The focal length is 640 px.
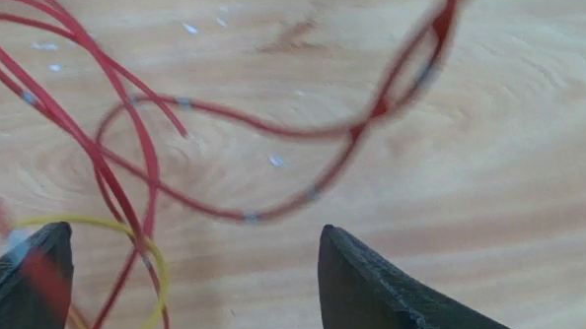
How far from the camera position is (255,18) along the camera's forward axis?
0.750 ft

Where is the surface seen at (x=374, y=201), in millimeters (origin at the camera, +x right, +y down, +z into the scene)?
(27, 13, 232)

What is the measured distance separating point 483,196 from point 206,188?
0.331 feet

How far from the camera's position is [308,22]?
0.234 m

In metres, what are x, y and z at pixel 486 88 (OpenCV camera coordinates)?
(0.070, -0.028, 0.249)

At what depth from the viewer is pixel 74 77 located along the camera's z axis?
20.9cm

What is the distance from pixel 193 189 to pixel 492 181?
4.29 inches

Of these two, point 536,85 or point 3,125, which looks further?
point 536,85

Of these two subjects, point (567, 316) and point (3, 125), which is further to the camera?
point (567, 316)

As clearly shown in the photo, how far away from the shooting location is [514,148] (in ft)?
0.815

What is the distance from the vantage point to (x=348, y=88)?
0.234 meters

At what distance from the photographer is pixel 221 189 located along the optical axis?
21.8 cm

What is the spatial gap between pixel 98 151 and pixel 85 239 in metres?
0.030

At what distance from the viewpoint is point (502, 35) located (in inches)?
9.96

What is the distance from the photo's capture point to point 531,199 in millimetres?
248

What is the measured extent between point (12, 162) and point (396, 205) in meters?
0.133

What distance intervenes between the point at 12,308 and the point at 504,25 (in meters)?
0.214

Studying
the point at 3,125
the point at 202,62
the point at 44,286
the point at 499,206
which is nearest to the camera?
the point at 44,286

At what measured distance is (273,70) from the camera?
228mm

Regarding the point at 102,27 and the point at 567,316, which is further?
the point at 567,316

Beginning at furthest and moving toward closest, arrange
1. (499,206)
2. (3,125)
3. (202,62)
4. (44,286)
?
(499,206)
(202,62)
(3,125)
(44,286)

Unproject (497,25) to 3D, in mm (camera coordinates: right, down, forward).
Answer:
(75, -52, 253)

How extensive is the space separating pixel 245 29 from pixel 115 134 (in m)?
0.059
